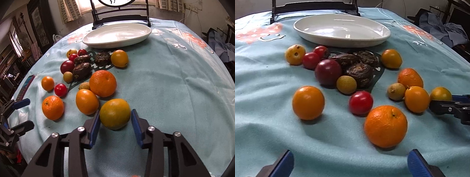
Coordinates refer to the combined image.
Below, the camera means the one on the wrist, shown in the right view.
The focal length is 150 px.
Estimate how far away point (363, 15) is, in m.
0.581
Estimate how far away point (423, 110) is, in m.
0.192
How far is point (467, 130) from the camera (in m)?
0.183
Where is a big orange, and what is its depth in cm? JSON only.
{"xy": [386, 126], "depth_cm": 13.9}
